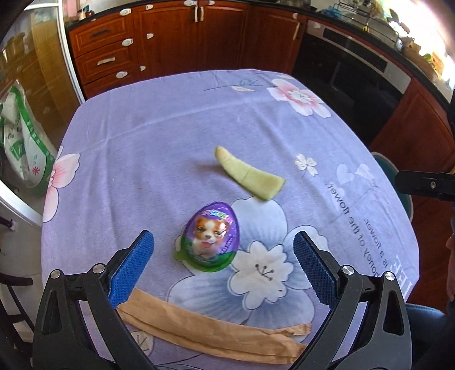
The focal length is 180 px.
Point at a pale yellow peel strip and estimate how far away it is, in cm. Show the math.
Location: (250, 176)
Opposite edges: (217, 160), (278, 192)
Size in pixels = √((278 − 217)² + (192 − 160)²) = 69 px
Physical size ≈ 7.8 cm
Depth = focal length × physical size ÷ size in pixels = 180 × 7.8 ÷ 69 = 20.3 cm
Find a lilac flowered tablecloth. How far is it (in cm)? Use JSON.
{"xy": [171, 137], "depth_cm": 23.0}
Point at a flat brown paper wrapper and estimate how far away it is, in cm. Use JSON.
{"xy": [216, 333], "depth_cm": 11.0}
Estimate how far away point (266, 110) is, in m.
0.287
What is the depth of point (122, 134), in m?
0.229
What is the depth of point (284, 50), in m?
0.771
